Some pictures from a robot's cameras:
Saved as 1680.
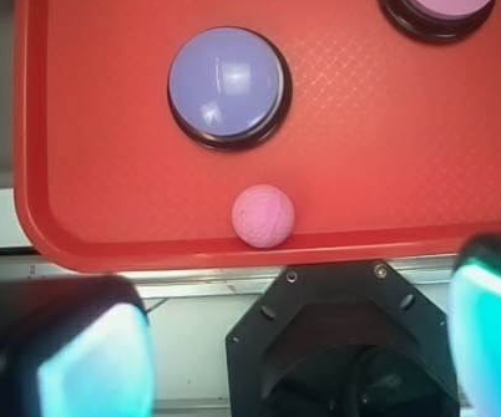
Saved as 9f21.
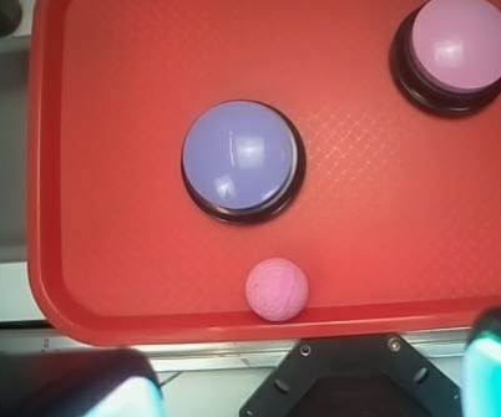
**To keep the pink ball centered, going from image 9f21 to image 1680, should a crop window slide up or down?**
Up.

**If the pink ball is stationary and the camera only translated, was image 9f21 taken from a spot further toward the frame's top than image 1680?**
Yes.

